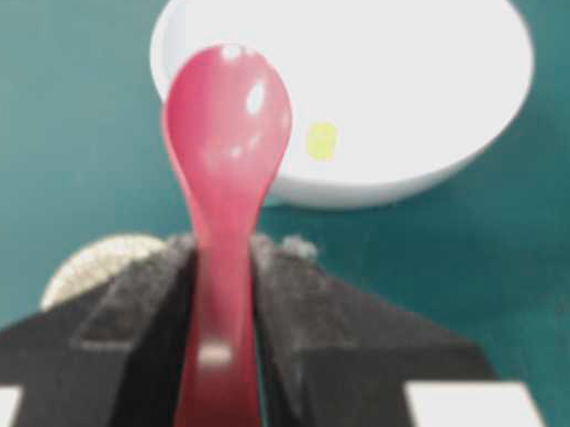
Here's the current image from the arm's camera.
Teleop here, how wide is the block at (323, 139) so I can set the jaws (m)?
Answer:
0.012 m
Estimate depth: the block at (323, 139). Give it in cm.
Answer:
31.3 cm
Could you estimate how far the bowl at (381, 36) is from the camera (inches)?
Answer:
13.9 in
